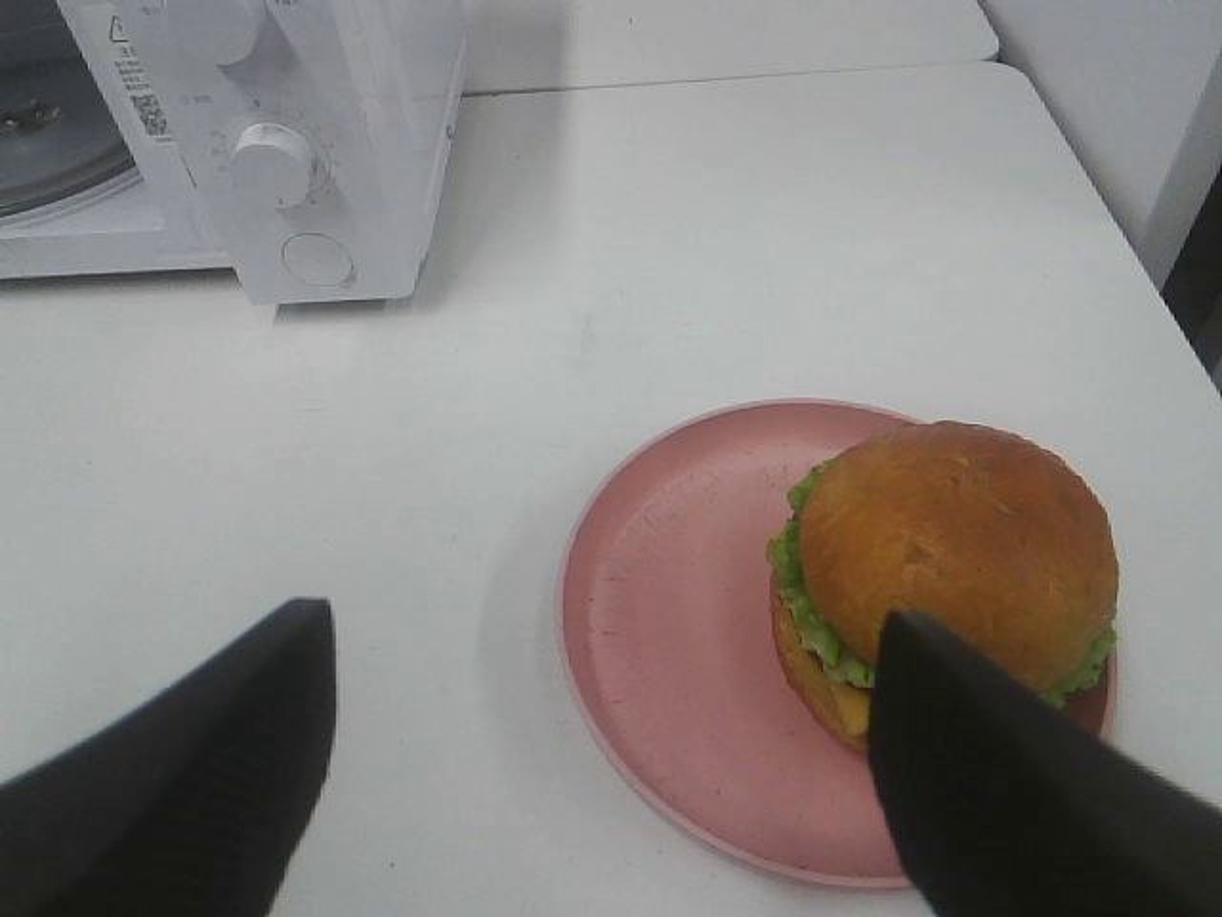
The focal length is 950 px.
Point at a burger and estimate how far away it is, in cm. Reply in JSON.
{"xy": [955, 537], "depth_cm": 27.5}
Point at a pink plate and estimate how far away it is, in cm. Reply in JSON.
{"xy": [669, 595], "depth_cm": 37.9}
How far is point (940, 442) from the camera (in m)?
0.296
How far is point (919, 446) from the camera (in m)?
0.297
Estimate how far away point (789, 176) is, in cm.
58.3
